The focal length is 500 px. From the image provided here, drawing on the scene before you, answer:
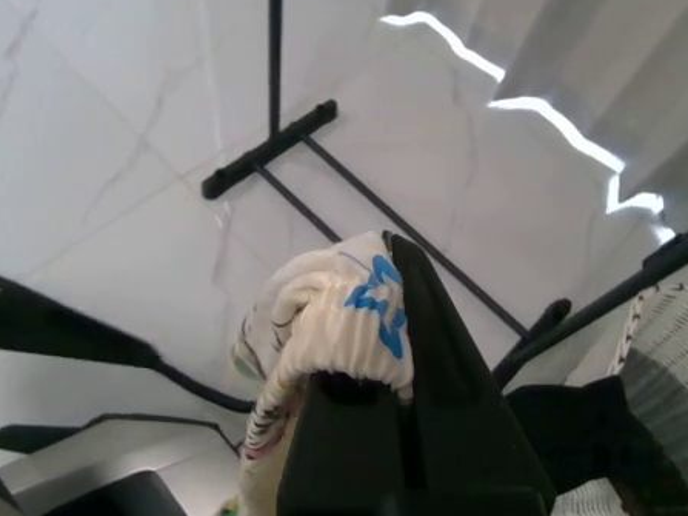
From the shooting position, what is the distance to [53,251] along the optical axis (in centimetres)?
98.4

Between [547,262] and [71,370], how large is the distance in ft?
3.324

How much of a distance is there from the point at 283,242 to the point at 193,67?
55.2cm

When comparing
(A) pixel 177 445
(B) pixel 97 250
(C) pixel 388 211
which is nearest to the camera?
(A) pixel 177 445

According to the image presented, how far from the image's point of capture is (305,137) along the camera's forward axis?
3.947 feet

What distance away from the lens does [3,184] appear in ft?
3.388

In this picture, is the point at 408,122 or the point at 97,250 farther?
the point at 408,122

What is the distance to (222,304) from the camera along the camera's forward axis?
3.261 ft

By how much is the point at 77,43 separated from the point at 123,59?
12.4cm

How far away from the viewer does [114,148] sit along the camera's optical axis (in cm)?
111.9

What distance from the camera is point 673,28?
0.979 m

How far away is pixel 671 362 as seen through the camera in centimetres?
71.5

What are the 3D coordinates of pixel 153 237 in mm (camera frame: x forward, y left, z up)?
(1033, 398, 42)

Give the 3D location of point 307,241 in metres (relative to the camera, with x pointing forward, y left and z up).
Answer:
(1.090, 0.081, 0.037)

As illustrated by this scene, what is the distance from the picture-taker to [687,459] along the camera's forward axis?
764mm

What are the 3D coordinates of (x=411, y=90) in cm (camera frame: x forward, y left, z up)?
(132.3, -18.0, 44.6)

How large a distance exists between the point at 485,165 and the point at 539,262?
0.914ft

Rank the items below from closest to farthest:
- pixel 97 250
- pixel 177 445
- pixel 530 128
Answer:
pixel 177 445
pixel 97 250
pixel 530 128

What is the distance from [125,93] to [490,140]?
2.993 ft

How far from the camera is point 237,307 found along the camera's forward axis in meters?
0.994

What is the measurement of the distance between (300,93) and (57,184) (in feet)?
2.000

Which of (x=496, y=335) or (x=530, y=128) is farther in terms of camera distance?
(x=530, y=128)

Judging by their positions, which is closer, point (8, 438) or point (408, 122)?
point (8, 438)
